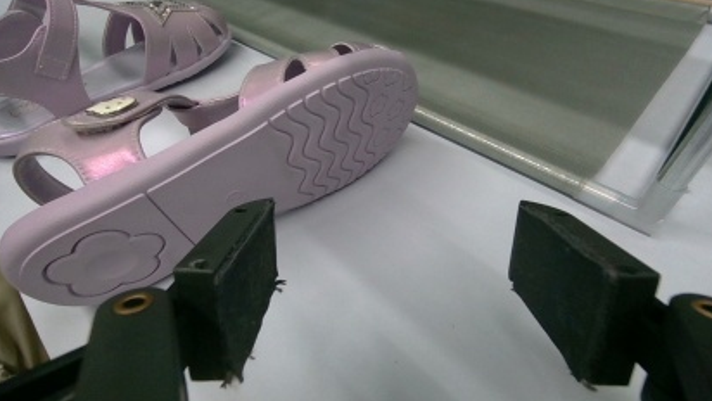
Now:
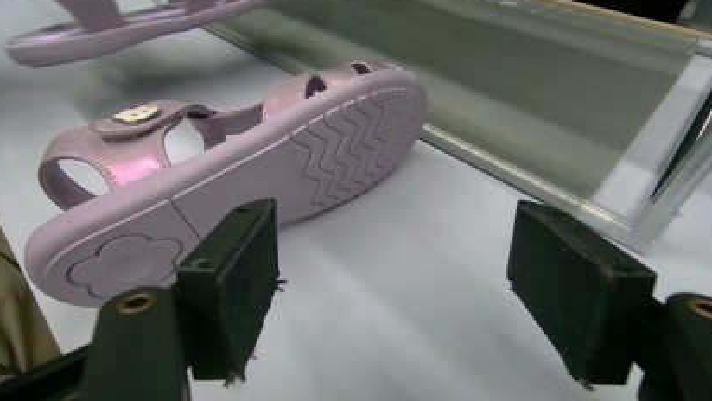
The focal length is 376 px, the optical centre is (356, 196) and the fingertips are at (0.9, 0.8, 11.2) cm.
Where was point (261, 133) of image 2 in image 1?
[237, 120]
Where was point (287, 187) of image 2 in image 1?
[271, 176]
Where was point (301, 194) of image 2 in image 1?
[287, 183]
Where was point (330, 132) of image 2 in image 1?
[312, 116]
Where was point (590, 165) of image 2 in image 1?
[593, 143]
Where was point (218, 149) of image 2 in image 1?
[193, 139]
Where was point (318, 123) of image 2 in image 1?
[298, 108]
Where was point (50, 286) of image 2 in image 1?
[28, 285]
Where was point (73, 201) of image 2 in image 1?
[54, 198]
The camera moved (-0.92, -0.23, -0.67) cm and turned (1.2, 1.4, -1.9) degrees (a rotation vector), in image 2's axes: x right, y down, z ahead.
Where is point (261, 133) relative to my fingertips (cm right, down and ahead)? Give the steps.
Match in image 1: (237, 120)
Lens distortion: small
Corrected for the turn = (237, 120) rotated by (-1.2, -1.4, 1.9) degrees = (230, 124)
Shift in x = 230 - 261 = -31 px
Pixels from centre = 230 - 356 = -126 px
Depth = (focal length * move right - pixels from centre * move ahead) / shift = (376 * (-0.92) - (-126) * (-0.67)) / (-31) = (-345.92 - 84.42) / (-31) = -430.34 / (-31) = 13.9 cm
Right of the camera = (x - centre x) * depth / focal length = (261 - 356) * 13.9 / 376 = -3.5 cm
Down from the camera = (y - centre y) * depth / focal length = (133 - 196) * 13.9 / 376 = -2.3 cm
From the fingertips = (right, down, depth) - fingertips = (-3.5, -2.3, 13.9) - (0.9, 0.8, 11.2) = (-4.4, -3.1, 2.7) cm
Would closing now pinch that exact spot? no
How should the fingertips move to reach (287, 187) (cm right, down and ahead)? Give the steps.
Match in image 1: (271, 176)
Lens distortion: small
Corrected for the turn = (271, 176) rotated by (-1.2, -1.4, 1.9) degrees = (262, 181)
Shift in x = 262 - 287 = -25 px
Pixels from centre = 262 - 356 = -94 px
Depth = (focal length * move right - pixels from centre * move ahead) / shift = (376 * (-0.92) - (-94) * (-0.67)) / (-25) = (-345.92 - 62.98) / (-25) = -408.9 / (-25) = 16.4 cm
Right of the camera = (x - centre x) * depth / focal length = (287 - 356) * 16.4 / 376 = -3.0 cm
Down from the camera = (y - centre y) * depth / focal length = (187 - 196) * 16.4 / 376 = -0.4 cm
From the fingertips = (right, down, depth) - fingertips = (-3.0, -0.4, 16.4) - (0.9, 0.8, 11.2) = (-3.9, -1.2, 5.2) cm
Would closing now pinch that exact spot? no
